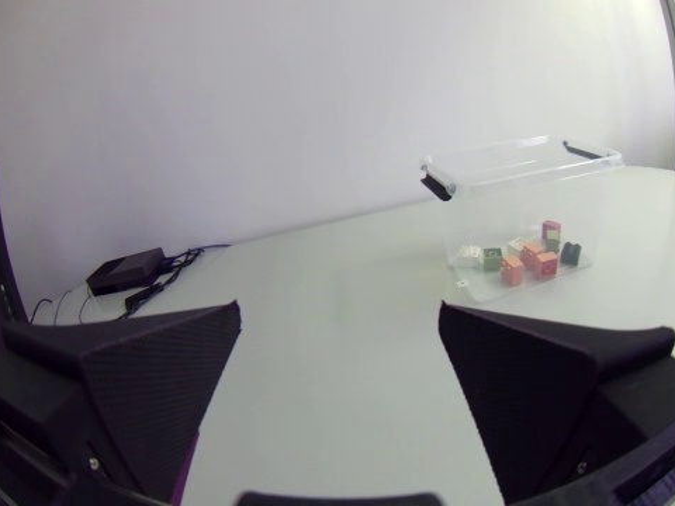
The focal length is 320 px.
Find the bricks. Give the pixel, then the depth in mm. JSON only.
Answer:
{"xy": [529, 259], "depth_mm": 385}

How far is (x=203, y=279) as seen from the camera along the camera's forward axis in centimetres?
68.2

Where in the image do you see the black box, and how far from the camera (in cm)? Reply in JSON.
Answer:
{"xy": [127, 267], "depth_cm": 70.4}

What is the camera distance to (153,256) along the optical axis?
0.74 metres

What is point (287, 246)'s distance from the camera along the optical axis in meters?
0.73

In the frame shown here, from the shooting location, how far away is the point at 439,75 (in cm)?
65.6

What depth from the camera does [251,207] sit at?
2.590 feet

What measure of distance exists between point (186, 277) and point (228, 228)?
0.593 feet

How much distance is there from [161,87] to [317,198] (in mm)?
504

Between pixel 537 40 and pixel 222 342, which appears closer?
pixel 222 342

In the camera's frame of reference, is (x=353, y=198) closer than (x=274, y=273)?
No

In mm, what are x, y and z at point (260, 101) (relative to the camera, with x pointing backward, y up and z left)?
(-672, 352, 181)

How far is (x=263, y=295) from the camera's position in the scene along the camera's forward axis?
565 millimetres

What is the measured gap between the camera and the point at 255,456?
0.28 meters

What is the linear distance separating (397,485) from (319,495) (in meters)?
0.07

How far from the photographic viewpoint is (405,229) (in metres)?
0.67

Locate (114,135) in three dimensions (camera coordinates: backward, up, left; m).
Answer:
(-0.674, 0.308, 0.613)

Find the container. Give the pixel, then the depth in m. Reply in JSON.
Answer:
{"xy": [519, 177], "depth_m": 0.307}

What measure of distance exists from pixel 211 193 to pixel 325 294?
1.461ft

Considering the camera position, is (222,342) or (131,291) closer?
(222,342)
